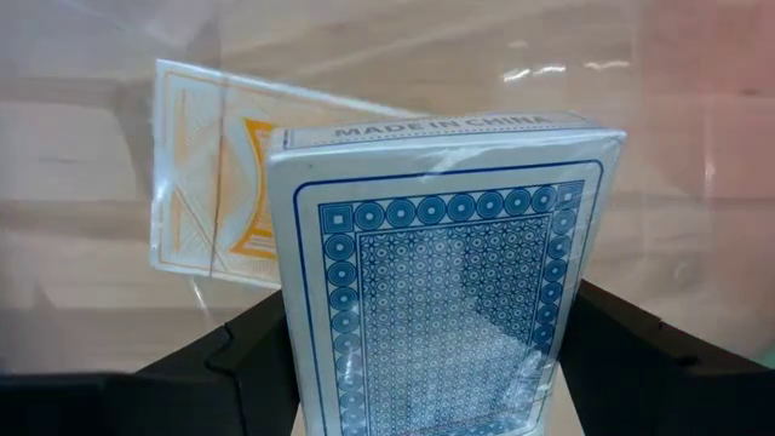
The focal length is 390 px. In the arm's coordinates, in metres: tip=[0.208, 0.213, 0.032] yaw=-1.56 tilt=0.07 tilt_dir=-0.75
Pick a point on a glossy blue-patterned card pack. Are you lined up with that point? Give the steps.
Glossy blue-patterned card pack: at (437, 210)
Going straight down, the gripper lands at: (427, 290)
Error right in the image: about -0.003 m
Error up in the image: about 0.032 m
Image right, in the arm's axes = (cos(yaw), sin(yaw)) = (cos(-1.56), sin(-1.56)) = (0.011, -1.000)
Image up, in the arm's axes = (-sin(yaw), cos(yaw)) = (1.000, 0.011)
Move = error right * image right + error up * image up = -0.003 * (0.011, -1.000) + 0.032 * (1.000, 0.011) = (0.032, 0.003) m
Target = tip + move = (0.208, 0.213) + (0.032, 0.003) = (0.240, 0.216) m
Distance to move = sqrt(0.032^2 + 0.003^2) = 0.032 m
Lined up (within 0.02 m)? 0.032 >= 0.02, so no
